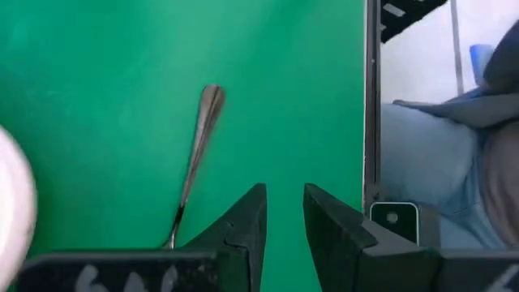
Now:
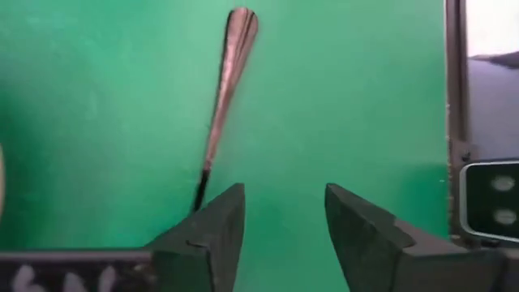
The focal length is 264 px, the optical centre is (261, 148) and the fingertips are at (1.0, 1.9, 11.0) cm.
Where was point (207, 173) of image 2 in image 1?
[182, 209]
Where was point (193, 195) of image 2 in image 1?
[170, 226]
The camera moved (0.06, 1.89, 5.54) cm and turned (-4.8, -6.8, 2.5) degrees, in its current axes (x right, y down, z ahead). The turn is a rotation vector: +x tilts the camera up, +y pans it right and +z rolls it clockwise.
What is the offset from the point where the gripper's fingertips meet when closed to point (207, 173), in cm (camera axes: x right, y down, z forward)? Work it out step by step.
Same point in image 1: (182, 209)
Lens distortion: small, but the shift is too small to rely on once the turn is undone
Depth ~ 14.3 cm
Right of the camera = (x - centre x) * depth / focal length = (207 - 261) * 14.3 / 264 = -2.9 cm
Down from the camera = (y - centre y) * depth / focal length = (173 - 148) * 14.3 / 264 = 1.4 cm
Offset = (right, down, depth) - fingertips = (-2.9, 1.4, 14.3) - (1.0, 1.9, 11.0) = (-3.9, -0.5, 3.3) cm
Between the fingers? no
